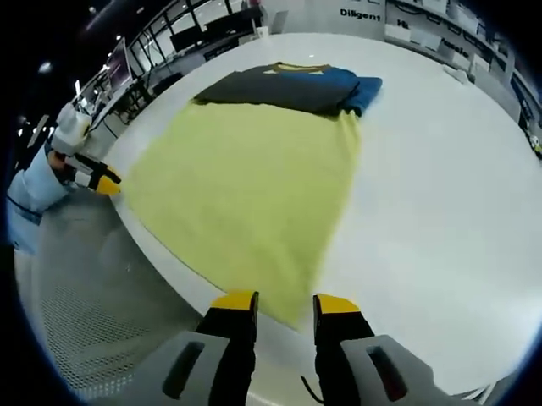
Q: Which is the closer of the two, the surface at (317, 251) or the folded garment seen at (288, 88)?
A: the surface at (317, 251)
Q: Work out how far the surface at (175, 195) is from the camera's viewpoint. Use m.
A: 0.190m
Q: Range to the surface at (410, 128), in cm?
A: 17.8cm
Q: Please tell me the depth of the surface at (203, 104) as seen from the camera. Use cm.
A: 28.6cm
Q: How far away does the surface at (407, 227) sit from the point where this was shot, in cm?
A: 12.9cm
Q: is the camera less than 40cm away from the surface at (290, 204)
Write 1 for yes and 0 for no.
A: 1
